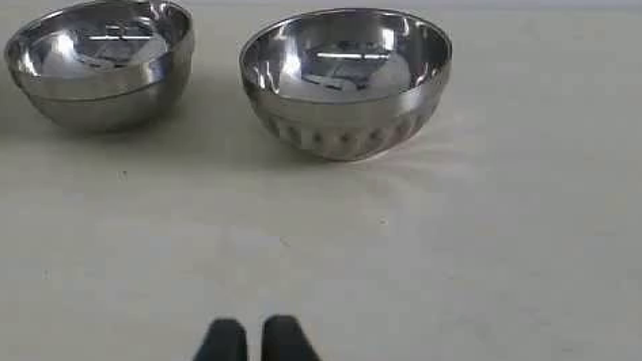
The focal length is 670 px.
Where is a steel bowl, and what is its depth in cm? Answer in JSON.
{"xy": [344, 82], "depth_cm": 47.0}
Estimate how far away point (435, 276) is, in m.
0.360
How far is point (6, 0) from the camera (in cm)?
75.8
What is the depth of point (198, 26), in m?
0.659
